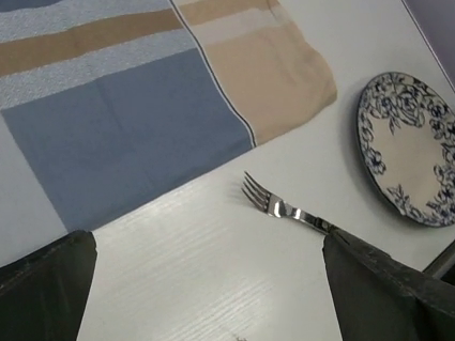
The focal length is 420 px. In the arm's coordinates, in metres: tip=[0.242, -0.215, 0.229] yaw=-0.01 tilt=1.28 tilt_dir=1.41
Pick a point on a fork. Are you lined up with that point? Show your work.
Fork: at (263, 200)
Spot straight below the gripper: (98, 295)
Offset right in the image ≈ 0.156 m
Offset up in the image ≈ 0.103 m
Image right, in the arm's axes = (cos(yaw), sin(yaw)) = (cos(-0.01), sin(-0.01)) = (1.000, -0.010)
Image up, in the arm's axes = (-sin(yaw), cos(yaw)) = (0.010, 1.000)
Move = offset right · image right + offset up · image up = 0.156 · (1.000, -0.010) + 0.103 · (0.010, 1.000) = (0.157, 0.101) m
Goal = tip + move = (0.242, -0.215) + (0.157, 0.101) = (0.399, -0.114) m
Length of the move = √(0.157² + 0.101²) = 0.187 m
Lined up (within 0.02 m)? 0.187 ≥ 0.02, so no
